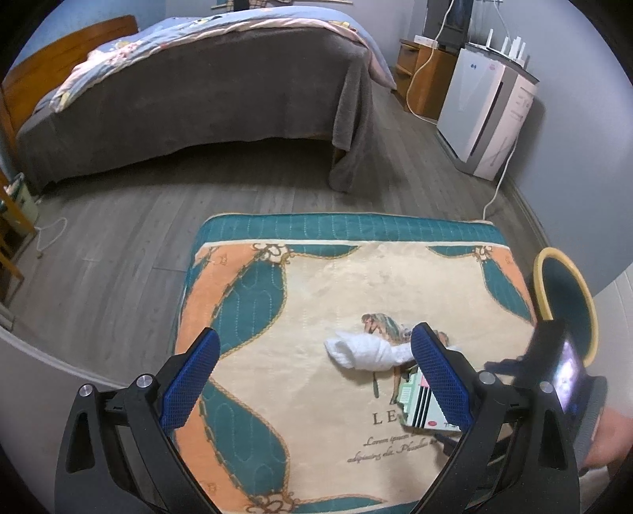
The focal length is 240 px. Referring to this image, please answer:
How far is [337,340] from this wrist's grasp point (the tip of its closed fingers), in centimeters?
11.4

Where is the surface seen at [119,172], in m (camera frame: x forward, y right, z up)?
(0.758, -0.875, 0.390)

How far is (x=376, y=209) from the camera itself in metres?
0.710

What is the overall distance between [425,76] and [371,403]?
63.95 inches

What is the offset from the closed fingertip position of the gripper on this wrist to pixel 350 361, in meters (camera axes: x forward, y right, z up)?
(0.092, 0.033, -0.063)

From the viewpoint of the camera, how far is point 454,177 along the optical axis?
0.881 metres

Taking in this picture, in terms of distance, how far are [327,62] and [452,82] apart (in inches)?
33.65

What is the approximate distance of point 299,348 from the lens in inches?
9.75

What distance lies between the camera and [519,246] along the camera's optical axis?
2.275 feet

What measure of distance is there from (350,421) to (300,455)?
0.062m

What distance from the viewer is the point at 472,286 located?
0.988ft

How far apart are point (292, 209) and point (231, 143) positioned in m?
0.482

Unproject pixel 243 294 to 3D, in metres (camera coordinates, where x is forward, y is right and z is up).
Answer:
(0.274, -0.086, -0.039)

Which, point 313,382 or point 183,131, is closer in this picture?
point 313,382

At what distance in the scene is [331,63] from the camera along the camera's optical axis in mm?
461

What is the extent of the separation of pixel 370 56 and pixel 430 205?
1.695 feet

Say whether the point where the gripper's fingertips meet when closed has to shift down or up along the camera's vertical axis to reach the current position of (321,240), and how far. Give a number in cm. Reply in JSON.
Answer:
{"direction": "up", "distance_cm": 6.2}

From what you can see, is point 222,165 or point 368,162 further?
point 368,162

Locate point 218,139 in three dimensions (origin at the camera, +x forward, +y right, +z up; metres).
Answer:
(0.648, -0.307, 0.379)

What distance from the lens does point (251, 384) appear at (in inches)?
8.65

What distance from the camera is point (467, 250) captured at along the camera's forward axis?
33.1cm

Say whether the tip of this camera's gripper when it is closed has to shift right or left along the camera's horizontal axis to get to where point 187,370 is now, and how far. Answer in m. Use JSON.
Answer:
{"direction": "left", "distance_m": 0.049}

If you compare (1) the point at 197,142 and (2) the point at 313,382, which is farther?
(1) the point at 197,142

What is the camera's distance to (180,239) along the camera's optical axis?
0.597 metres

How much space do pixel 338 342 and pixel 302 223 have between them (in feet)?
0.554

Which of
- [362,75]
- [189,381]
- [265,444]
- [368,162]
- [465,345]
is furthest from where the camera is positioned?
[368,162]

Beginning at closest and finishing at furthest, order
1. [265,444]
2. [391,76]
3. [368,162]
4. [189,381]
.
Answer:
1. [189,381]
2. [265,444]
3. [391,76]
4. [368,162]
